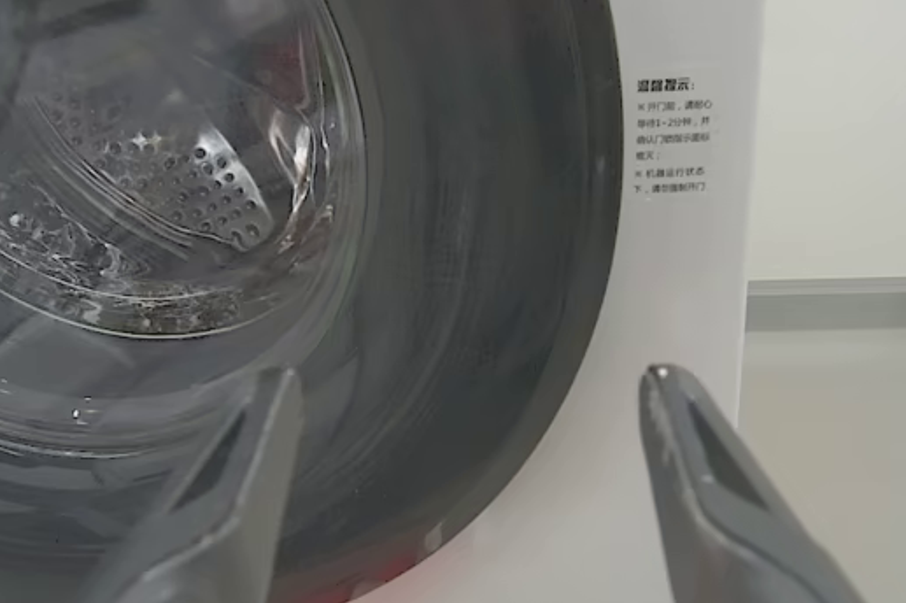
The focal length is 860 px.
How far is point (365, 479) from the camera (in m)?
0.40
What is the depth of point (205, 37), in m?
0.35
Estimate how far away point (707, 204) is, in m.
0.36
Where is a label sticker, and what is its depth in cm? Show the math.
Position in the image: (673, 109)
Edges: (671, 70), (671, 198)
Apparent size = 198 - 70 = 128 px
Physical size: about 5.1 cm
Distance = focal length * physical size / apparent size = 860 * 5.1 / 128 = 34.3 cm
